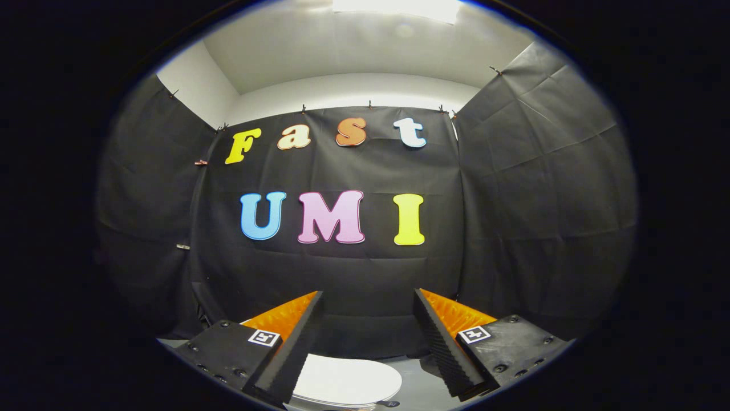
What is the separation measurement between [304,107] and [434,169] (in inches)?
44.73

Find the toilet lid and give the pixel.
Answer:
[348,379]

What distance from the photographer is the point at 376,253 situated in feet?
2.97

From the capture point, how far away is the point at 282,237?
3.039 feet

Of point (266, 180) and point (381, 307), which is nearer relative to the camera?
point (381, 307)

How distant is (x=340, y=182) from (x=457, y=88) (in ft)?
7.40

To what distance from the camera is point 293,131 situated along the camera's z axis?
43.46 inches

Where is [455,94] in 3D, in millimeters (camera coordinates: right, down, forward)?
(1049, -1667, 1661)

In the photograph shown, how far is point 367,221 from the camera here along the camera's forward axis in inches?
37.12

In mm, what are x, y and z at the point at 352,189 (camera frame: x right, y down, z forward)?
(-94, -143, 987)

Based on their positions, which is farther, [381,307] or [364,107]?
[364,107]

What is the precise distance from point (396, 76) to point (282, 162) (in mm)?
1991

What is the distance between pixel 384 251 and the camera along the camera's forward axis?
0.91m

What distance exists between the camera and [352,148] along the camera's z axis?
1060 millimetres

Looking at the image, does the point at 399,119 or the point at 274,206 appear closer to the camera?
the point at 274,206

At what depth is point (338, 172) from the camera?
1014mm

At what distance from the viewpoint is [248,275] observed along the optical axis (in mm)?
875

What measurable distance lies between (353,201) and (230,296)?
1.08m
